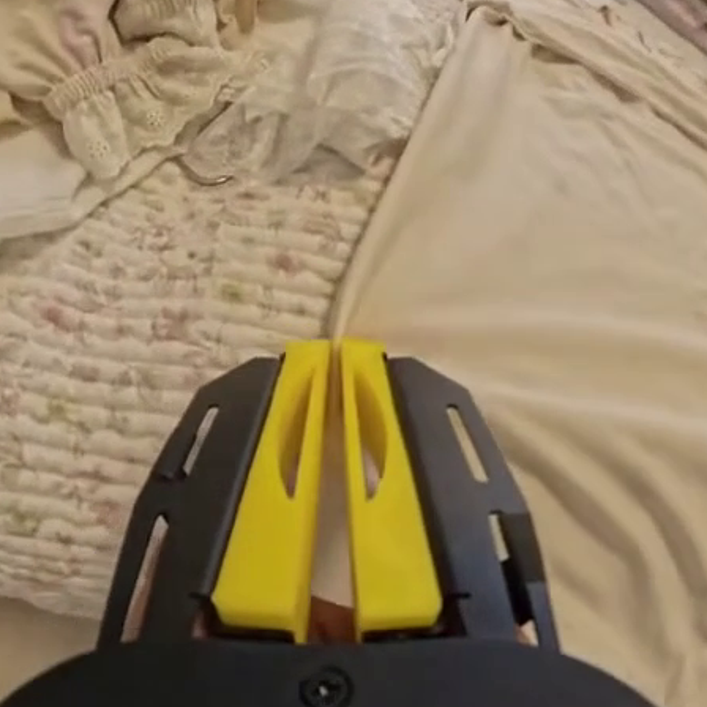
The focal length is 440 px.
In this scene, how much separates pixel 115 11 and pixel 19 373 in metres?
0.21

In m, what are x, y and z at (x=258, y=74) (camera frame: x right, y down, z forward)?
(-0.053, -0.156, 0.219)

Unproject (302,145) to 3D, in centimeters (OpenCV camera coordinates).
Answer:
(-2.5, -10.3, 20.8)

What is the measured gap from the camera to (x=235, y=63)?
223mm

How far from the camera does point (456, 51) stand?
284 millimetres

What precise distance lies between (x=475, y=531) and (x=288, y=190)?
0.18m

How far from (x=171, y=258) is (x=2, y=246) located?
83 mm

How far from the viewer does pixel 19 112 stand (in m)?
0.17

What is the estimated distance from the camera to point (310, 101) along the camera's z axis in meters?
0.20

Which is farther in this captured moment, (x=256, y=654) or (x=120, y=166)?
(x=120, y=166)

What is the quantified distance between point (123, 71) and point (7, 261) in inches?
4.68

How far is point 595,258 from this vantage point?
0.26 metres

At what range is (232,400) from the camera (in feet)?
0.32

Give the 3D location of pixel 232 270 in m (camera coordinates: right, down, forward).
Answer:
(-0.052, -0.036, 0.187)

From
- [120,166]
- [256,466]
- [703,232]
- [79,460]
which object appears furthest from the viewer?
[703,232]

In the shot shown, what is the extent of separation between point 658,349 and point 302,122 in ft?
0.79

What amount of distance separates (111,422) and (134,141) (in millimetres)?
148

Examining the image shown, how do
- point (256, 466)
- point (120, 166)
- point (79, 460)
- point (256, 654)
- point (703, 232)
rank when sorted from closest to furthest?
1. point (256, 654)
2. point (256, 466)
3. point (79, 460)
4. point (120, 166)
5. point (703, 232)

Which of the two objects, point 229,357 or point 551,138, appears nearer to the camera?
point 229,357

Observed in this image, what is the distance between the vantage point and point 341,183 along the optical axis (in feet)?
0.70

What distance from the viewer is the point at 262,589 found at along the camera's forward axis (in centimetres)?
6.4

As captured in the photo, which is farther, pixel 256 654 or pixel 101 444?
pixel 101 444

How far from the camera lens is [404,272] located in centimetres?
21.4
